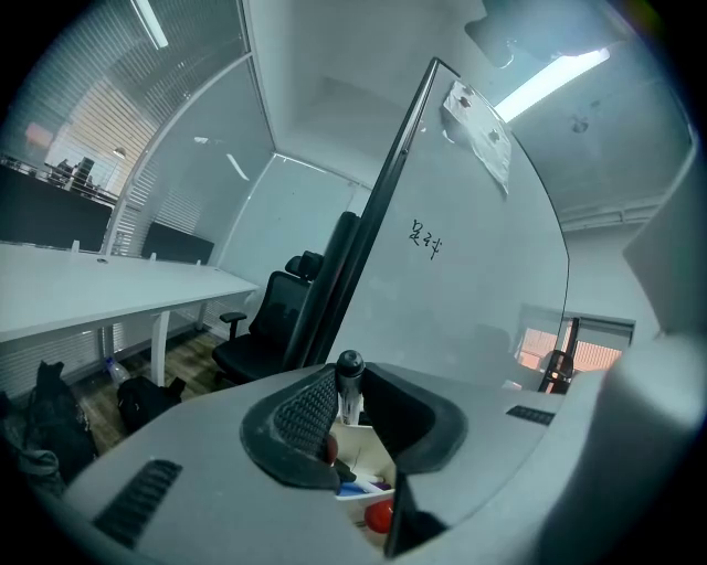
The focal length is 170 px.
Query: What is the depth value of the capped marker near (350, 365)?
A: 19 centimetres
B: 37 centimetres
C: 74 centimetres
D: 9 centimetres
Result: D: 9 centimetres
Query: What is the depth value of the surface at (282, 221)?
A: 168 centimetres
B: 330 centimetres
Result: A: 168 centimetres
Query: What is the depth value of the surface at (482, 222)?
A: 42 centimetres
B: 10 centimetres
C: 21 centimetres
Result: C: 21 centimetres
